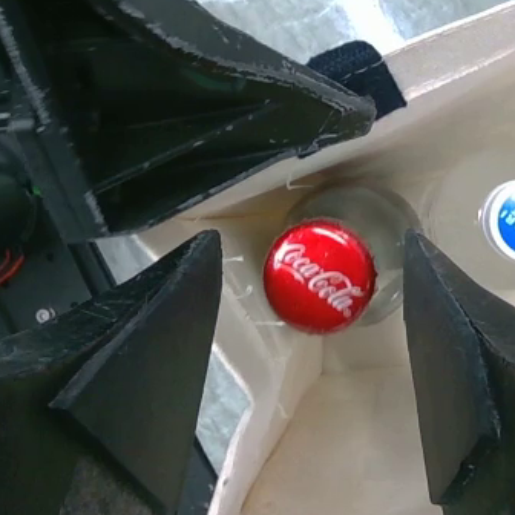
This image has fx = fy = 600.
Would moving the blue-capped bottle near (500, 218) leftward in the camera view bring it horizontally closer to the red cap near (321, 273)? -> yes
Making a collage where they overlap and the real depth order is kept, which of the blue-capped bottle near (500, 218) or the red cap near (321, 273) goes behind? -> the blue-capped bottle
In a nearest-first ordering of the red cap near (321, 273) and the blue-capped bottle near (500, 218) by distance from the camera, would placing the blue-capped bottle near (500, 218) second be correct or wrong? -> correct
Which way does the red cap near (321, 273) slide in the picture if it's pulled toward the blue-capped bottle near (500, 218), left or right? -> right
